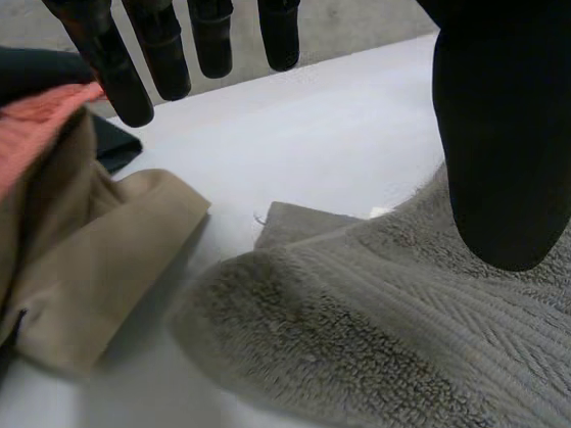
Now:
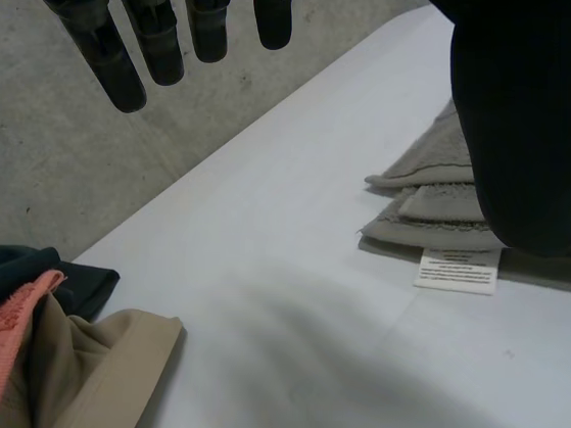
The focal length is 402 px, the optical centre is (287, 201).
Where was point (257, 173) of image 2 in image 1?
[321, 105]
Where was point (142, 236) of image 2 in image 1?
[176, 123]
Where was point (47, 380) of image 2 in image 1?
[52, 206]
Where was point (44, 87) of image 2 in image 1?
out of view
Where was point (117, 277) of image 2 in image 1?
[140, 150]
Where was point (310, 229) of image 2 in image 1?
[376, 172]
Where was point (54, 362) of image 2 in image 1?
[66, 190]
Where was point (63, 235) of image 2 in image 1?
hidden
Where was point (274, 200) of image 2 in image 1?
[337, 134]
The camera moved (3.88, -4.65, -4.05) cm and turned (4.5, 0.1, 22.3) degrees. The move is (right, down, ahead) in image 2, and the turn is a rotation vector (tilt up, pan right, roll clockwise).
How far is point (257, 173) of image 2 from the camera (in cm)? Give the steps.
Match in image 1: (321, 105)
Lens distortion: small
Without the rotation = (321, 105) rotated by (-4.5, -0.1, -22.3) degrees = (287, 132)
Shift in y = 132 - 173 = -41 px
Pixels from centre = 132 - 201 = -69 px
Depth = (focal length × move down - pixels from centre × move ahead) / shift = (402 × (-4.65) - (-69) × (-4.05)) / (-41) = (-1869.3 - 279.45) / (-41) = -2148.75 / (-41) = 52.4 cm
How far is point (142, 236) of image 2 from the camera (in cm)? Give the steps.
Match in image 1: (176, 123)
Lens distortion: small
Without the rotation = (176, 123) rotated by (-4.5, -0.1, -22.3) degrees = (161, 202)
Shift in y = 202 - 236 = -34 px
Pixels from centre = 202 - 201 = 1 px
Depth = (focal length × move down - pixels from centre × move ahead) / shift = (402 × (-4.65) - 1 × (-4.05)) / (-34) = (-1869.3 - (-4.05)) / (-34) = -1865.25 / (-34) = 54.9 cm
